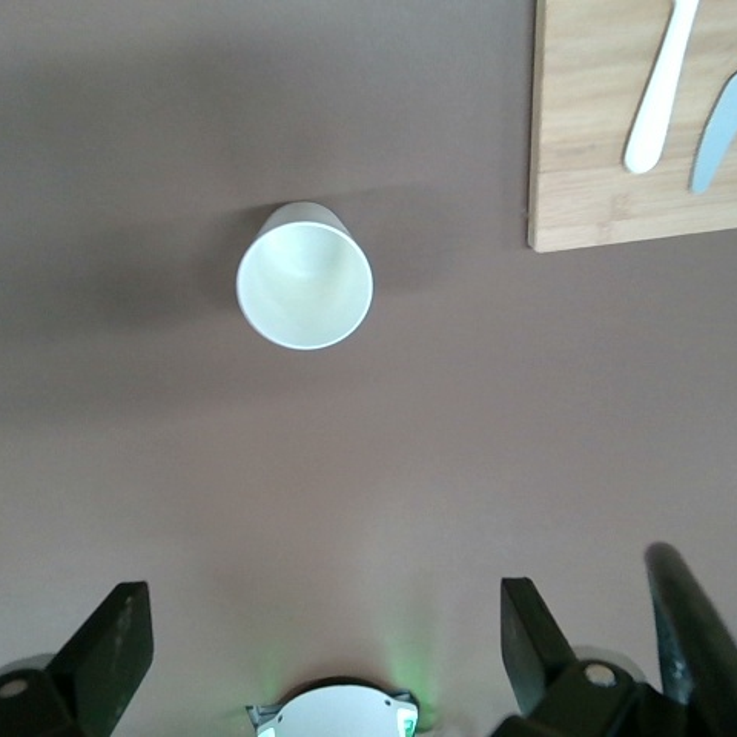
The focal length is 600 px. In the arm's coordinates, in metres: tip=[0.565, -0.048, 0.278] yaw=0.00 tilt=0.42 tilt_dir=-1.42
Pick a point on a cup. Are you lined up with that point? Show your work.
Cup: pixel (304, 284)
Going straight down, the gripper lands at: (314, 254)
Error right in the image ~ -0.008 m
Error up in the image ~ -0.019 m
Image right, in the arm's axes = (cos(yaw), sin(yaw)) = (cos(0.00), sin(0.00)) = (1.000, 0.000)
Image up, in the arm's axes = (-sin(yaw), cos(yaw)) = (0.000, 1.000)
Move = error right * image right + error up * image up = -0.008 * (1.000, 0.000) + (-0.019) * (0.000, 1.000) = (-0.008, -0.019) m
New position = tip + move = (0.565, -0.048) + (-0.008, -0.019) = (0.557, -0.067) m
Length of the move = sqrt((-0.008)**2 + (-0.019)**2) = 0.021 m
Lined up (within 0.02 m)? 0.021 >= 0.02, so no
